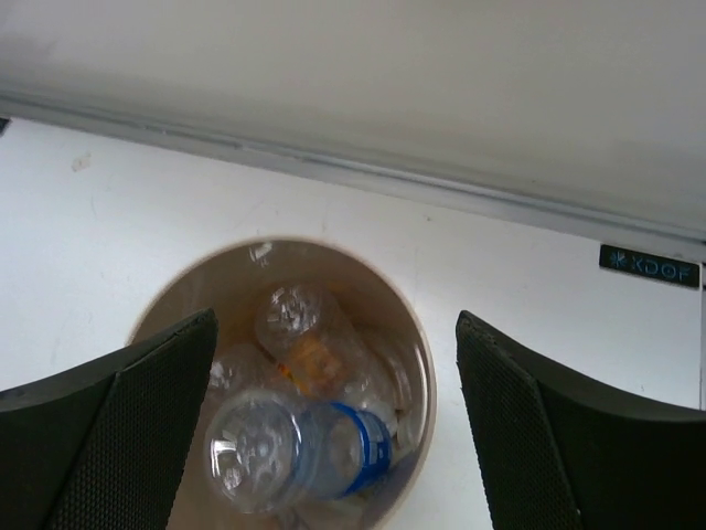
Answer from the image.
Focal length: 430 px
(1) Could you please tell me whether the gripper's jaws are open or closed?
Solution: The gripper's jaws are open, with a wide gap between them.
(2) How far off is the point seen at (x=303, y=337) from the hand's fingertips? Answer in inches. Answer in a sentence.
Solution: The straight-line distance between the gripper tips and the point seen at (x=303, y=337) is 6.7 inches.
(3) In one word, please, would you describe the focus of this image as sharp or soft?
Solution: Soft
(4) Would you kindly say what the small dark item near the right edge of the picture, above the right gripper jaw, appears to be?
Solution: A black label with blue lettering
